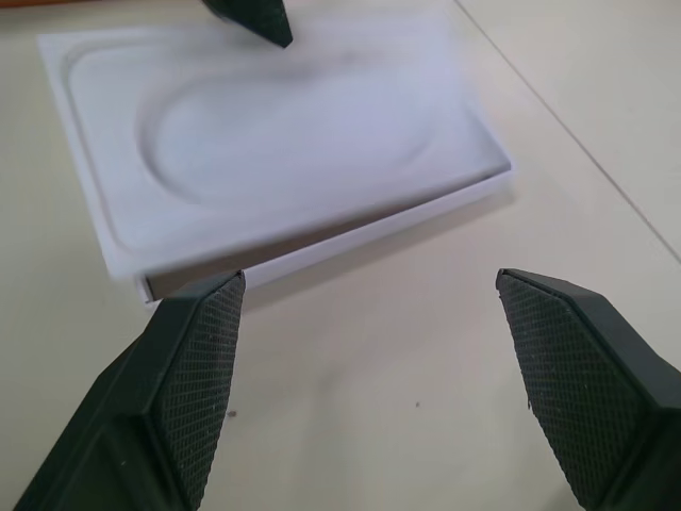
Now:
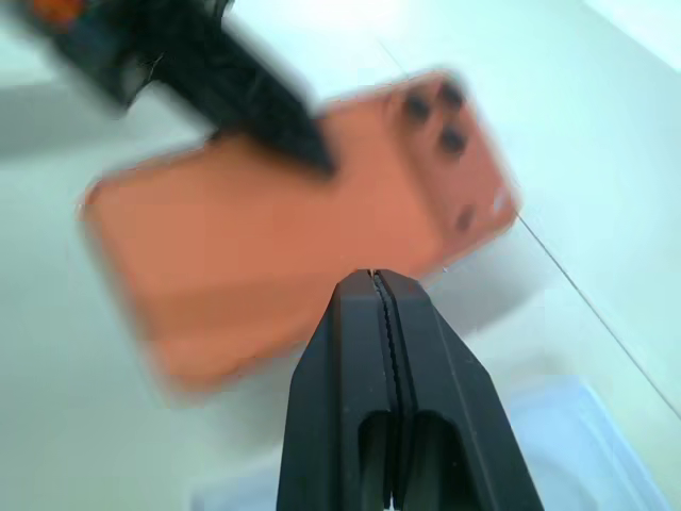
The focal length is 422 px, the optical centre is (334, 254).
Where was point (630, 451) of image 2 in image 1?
[466, 103]
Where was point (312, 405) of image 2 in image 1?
on the gripper
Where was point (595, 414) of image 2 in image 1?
[444, 85]
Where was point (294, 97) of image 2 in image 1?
out of view
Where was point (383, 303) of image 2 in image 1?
on the gripper
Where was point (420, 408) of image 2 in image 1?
out of view
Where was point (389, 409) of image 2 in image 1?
on the gripper
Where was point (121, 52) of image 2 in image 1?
out of view
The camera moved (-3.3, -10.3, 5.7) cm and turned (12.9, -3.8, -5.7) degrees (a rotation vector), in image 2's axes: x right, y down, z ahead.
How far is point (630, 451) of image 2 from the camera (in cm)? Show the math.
In image 1: (466, 103)
Lens distortion: small
Without the rotation = (466, 103) rotated by (-12.9, 3.8, 5.7) degrees = (500, 216)
Disparity in y = 216 - 451 = -235 px
Pixels from centre = 216 - 254 = -38 px
Depth = (focal length * move down - pixels from centre * move ahead) / disparity = (422 * (-10.3) - (-38) * 5.7) / (-235) = (-4346.6 - (-216.6)) / (-235) = -4130 / (-235) = 17.6 cm
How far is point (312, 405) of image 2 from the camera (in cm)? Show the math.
In image 1: it moves with the camera, so can't triangulate
Depth by eye: about 6.0 cm
